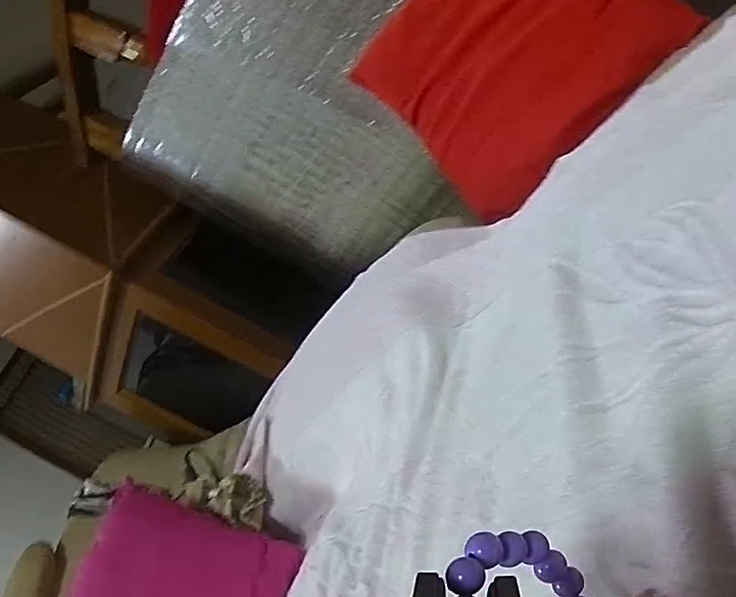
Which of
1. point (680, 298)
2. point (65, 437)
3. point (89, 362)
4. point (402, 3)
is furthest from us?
point (65, 437)

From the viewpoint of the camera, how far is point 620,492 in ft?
0.695

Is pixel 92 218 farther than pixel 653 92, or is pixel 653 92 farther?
pixel 92 218

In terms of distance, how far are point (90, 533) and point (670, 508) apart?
114.6 cm

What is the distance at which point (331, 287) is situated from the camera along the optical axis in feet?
3.898

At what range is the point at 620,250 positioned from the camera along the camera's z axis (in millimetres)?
336

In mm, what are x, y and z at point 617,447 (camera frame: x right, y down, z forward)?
(117, 67, 231)

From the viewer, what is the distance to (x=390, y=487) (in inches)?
17.99

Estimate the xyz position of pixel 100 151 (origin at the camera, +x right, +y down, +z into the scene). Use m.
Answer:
(-0.626, -0.379, 1.153)

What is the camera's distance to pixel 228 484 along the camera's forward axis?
724mm

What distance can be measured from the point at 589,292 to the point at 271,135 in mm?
796

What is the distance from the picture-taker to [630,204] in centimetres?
36.0

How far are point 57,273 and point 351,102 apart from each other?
0.654 m

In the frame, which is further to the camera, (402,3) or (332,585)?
(402,3)

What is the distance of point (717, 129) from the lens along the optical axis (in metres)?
0.309

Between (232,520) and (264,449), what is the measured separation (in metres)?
0.112

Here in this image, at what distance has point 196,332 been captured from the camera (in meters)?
1.029

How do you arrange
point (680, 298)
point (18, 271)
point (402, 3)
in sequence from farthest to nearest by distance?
1. point (18, 271)
2. point (402, 3)
3. point (680, 298)

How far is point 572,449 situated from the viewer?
26.4cm

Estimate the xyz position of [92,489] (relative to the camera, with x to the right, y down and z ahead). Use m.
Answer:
(-0.639, 0.381, 1.075)

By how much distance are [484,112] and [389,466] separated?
472 mm

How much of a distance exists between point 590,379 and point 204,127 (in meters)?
0.918
